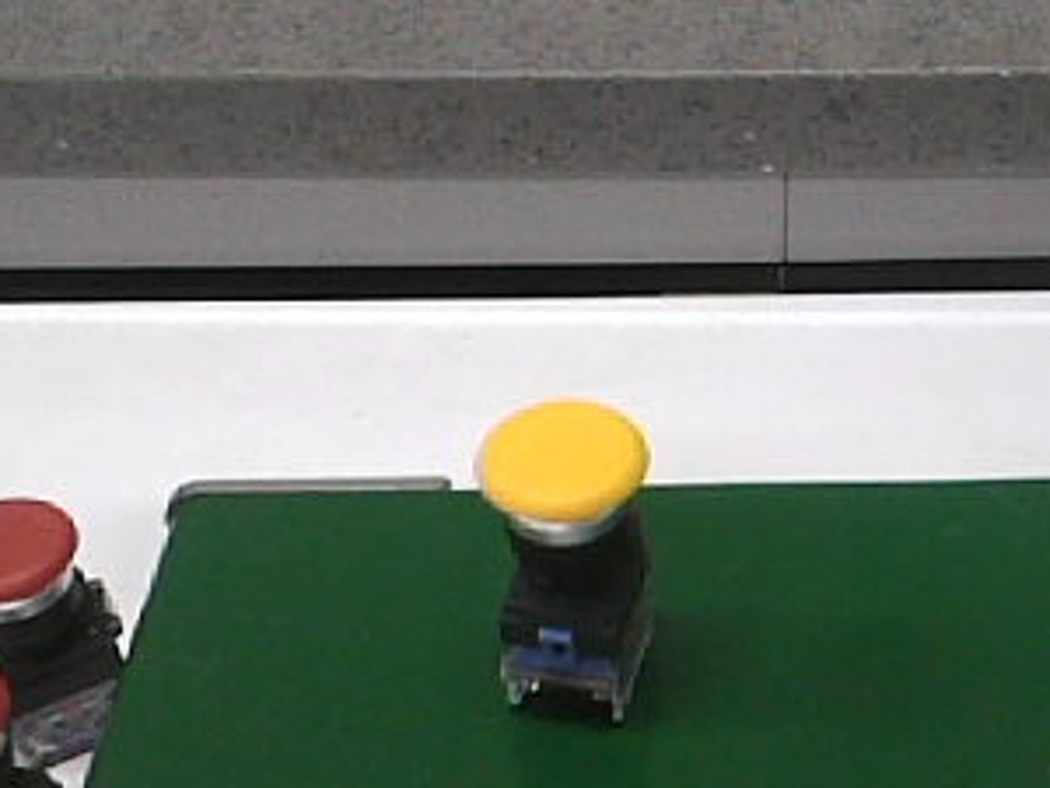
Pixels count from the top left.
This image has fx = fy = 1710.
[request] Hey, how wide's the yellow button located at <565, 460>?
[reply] I'd say 4 cm.
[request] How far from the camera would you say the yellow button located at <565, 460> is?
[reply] Roughly 38 cm.
